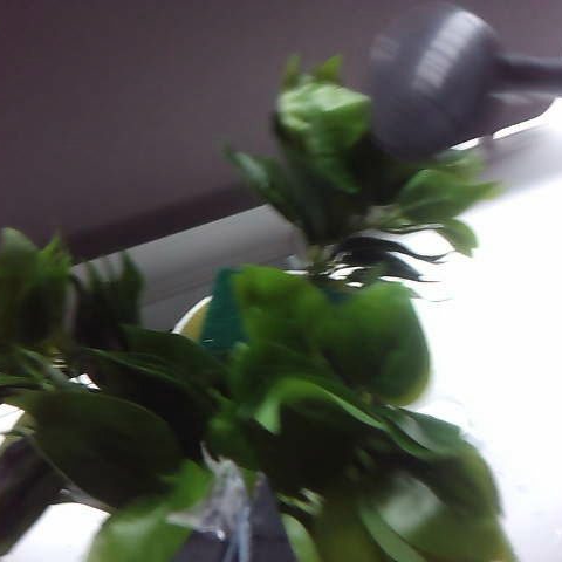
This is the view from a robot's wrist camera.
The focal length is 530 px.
Q1. Compute the lateral displacement of the potted plant at [155, 427] from the center of the fingertips. Answer in a sentence.
A1. The lateral move that lines the hand up with the potted plant at [155, 427] is 1.9 in to the left.

Q2. Ignoring left-right and up-down, how far ahead of the fingers along the tool axis is the potted plant at [155, 427]? Answer in a sentence.
A2. The remaining forward travel before the fingers are even with the potted plant at [155, 427] is 3.7 in.

